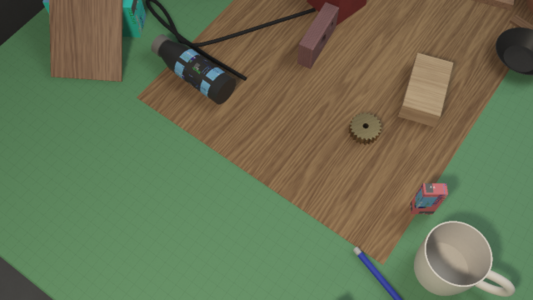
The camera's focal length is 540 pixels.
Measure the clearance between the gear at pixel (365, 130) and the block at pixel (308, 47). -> 10.2cm
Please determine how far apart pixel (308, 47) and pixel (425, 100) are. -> 17.4cm
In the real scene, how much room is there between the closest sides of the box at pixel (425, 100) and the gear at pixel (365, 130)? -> 3.2cm
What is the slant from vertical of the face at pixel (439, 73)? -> 90 degrees
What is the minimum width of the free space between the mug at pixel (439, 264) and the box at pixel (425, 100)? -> 15.8cm
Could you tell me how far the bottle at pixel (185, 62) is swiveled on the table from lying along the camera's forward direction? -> 50 degrees
